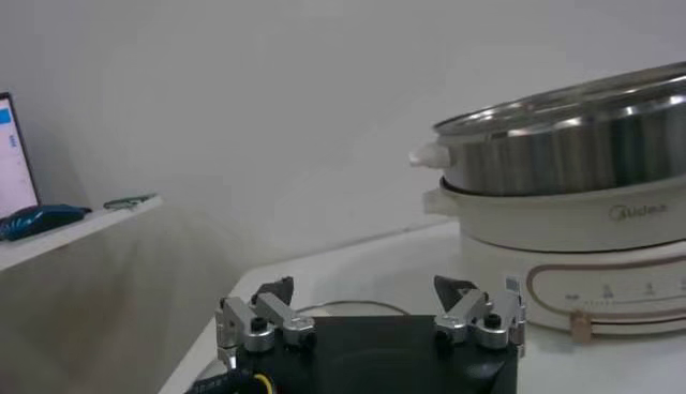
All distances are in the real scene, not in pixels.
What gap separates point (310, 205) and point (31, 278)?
0.697 meters

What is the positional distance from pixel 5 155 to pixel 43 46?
0.767 feet

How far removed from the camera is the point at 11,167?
2.267 feet

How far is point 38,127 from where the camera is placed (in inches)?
29.56

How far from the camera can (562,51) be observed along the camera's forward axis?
0.654 m

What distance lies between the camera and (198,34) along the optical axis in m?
0.692

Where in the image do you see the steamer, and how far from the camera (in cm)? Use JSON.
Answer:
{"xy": [569, 149], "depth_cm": 28.7}

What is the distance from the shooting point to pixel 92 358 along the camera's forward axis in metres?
0.867

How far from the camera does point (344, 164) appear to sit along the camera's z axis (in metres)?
0.731

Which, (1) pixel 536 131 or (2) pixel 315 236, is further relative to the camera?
(2) pixel 315 236

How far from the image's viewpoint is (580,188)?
0.954 ft

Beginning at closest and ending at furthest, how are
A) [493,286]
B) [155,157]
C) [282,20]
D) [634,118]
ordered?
[634,118], [493,286], [282,20], [155,157]

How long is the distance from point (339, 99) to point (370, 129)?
0.086 meters

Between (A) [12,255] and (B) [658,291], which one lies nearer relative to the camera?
(B) [658,291]

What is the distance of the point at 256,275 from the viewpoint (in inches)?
28.30

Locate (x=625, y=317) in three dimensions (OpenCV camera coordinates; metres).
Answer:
(0.240, 0.101, 0.300)

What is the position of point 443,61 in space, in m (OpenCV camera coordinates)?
(0.186, -0.266, 0.674)

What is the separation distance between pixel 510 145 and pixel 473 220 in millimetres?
102
